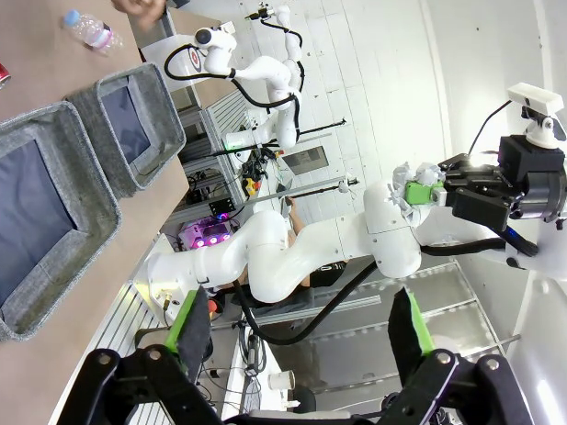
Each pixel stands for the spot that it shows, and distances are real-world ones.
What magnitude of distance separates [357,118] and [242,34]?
144.2 cm

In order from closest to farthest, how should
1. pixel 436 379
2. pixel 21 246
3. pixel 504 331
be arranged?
1. pixel 436 379
2. pixel 21 246
3. pixel 504 331

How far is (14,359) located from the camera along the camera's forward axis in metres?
0.294

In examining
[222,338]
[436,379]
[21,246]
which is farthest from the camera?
[222,338]

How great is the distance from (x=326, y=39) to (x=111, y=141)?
9.725 ft

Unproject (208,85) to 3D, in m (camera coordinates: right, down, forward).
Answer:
(-0.438, -0.739, 1.818)

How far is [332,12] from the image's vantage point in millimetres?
2784

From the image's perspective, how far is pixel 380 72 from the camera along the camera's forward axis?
9.921 feet

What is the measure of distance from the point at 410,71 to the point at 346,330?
277.3 centimetres

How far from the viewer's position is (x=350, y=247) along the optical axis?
76.3cm

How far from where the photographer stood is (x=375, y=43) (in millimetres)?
2890

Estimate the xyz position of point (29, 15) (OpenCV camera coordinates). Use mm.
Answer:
(-445, -349, 384)

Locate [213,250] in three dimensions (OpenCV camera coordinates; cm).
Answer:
(-18.5, 10.0, 86.9)

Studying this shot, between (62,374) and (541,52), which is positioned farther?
(541,52)

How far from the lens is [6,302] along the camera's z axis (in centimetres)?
30.6

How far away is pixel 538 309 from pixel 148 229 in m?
2.755

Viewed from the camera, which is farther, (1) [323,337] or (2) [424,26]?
(1) [323,337]

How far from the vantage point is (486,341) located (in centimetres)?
276.0

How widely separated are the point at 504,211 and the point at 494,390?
0.233 m

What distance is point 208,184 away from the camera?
7.114 feet

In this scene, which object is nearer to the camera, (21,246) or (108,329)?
(21,246)

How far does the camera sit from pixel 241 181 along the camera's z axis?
201.2cm

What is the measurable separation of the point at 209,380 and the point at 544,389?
2711mm
